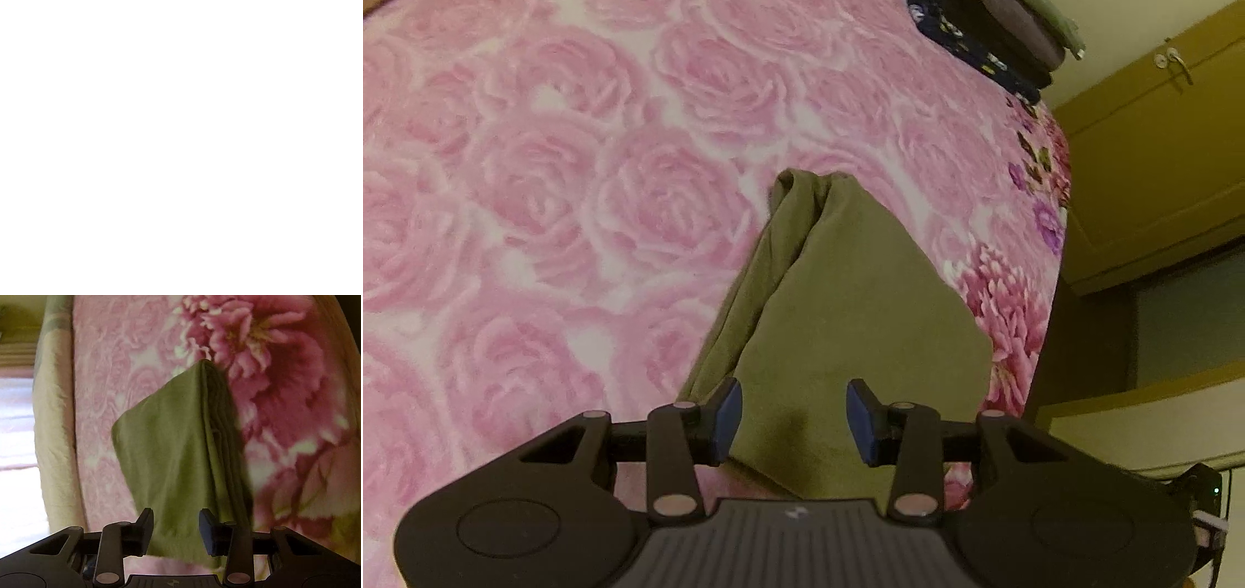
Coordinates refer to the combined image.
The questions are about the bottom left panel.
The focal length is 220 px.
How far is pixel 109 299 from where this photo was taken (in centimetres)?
43.9

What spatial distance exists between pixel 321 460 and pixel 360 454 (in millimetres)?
32

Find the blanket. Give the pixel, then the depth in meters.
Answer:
[120, 344], 0.389 meters

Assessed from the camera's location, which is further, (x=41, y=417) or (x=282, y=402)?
(x=41, y=417)

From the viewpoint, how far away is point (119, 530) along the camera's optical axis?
87 mm

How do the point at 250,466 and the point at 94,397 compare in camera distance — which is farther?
the point at 94,397

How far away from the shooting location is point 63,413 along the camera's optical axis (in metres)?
0.597

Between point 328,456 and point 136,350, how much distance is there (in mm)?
317

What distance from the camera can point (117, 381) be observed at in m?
0.397

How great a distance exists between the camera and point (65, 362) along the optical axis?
1.973 ft

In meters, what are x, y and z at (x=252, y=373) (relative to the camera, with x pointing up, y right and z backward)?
(0.061, 0.063, -0.183)

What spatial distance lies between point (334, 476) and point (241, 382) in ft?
0.373

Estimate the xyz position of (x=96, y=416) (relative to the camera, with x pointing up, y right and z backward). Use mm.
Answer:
(60, -195, -485)

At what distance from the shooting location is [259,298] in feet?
0.559

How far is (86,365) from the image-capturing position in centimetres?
54.1

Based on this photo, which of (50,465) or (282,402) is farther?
(50,465)

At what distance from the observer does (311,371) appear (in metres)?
0.144

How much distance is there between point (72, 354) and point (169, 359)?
522 millimetres
